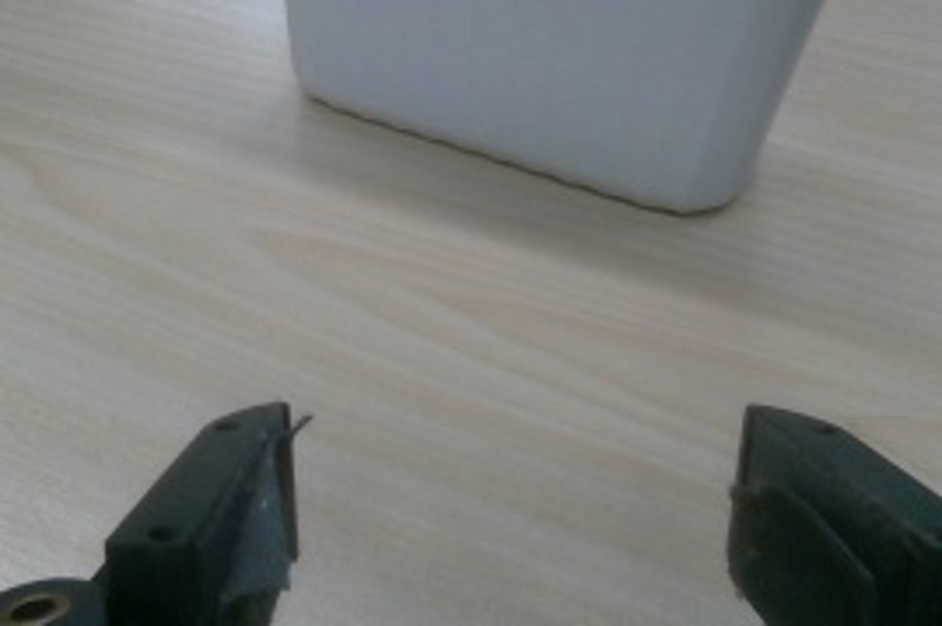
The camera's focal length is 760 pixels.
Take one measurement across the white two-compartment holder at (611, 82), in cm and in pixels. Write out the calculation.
Real size ≈ 13.6 cm
Edges: (313, 97), (779, 97)
Apparent size = 779 − 313 = 466 px
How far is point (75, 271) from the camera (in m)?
0.183
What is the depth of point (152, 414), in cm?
15.5
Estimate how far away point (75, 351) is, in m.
0.165
